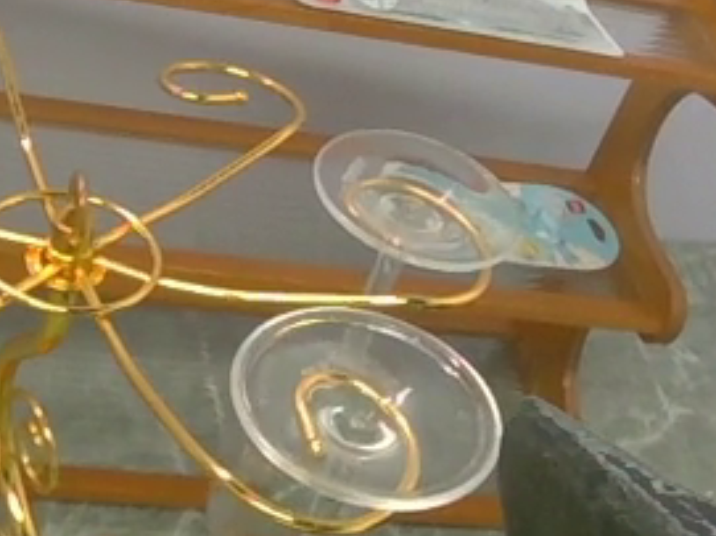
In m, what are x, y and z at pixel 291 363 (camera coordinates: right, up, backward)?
(-0.018, -0.025, -0.296)

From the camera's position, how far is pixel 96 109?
674 mm

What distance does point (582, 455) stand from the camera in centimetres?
11.9

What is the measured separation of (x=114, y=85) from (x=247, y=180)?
112mm

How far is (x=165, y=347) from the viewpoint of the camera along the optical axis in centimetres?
76.1

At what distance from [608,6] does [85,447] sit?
1.300ft

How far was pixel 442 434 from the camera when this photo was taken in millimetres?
296

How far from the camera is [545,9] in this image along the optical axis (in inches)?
24.36

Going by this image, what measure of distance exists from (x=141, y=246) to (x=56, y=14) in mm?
348

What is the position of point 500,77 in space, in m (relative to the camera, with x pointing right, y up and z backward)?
(0.092, 0.127, -0.777)

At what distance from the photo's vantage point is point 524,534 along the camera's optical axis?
0.14m

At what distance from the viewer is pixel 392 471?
0.28 m

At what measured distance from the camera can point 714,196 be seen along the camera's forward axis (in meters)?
1.02

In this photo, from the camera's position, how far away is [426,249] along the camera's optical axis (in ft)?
1.16

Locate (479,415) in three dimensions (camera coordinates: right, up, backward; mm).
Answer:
(30, -38, -298)
